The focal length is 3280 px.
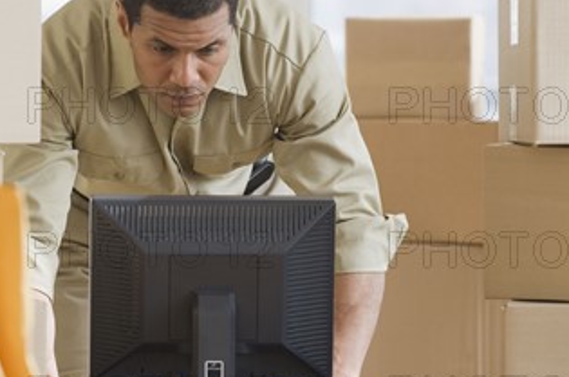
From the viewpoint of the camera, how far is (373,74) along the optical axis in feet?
24.6

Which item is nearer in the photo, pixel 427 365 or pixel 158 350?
pixel 158 350

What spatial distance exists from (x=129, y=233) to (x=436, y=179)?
298 cm

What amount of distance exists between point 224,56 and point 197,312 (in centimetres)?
104

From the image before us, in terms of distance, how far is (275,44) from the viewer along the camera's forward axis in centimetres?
583

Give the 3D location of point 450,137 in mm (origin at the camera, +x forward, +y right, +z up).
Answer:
(7392, 374, 114)

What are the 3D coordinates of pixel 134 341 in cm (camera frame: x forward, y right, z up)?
(457, -21, -21)

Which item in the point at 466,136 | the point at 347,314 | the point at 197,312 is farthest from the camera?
the point at 466,136

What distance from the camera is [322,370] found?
15.2 feet

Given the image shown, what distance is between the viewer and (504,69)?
4.93 m

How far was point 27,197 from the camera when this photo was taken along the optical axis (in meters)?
5.43

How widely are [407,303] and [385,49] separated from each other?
0.58 meters

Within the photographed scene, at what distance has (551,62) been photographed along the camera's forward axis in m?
4.53

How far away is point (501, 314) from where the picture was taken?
4700 millimetres

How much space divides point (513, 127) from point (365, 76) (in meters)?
2.73

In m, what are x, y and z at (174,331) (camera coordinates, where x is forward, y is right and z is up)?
(4.55, -0.15, -0.20)

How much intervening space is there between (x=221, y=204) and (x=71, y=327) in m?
1.60

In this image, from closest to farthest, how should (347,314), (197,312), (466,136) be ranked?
(197,312) → (347,314) → (466,136)

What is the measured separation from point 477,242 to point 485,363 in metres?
0.27

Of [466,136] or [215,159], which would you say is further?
[466,136]

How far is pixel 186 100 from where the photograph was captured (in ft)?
18.1

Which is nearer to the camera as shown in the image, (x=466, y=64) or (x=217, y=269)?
(x=217, y=269)

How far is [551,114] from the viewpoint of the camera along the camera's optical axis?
4.53 m
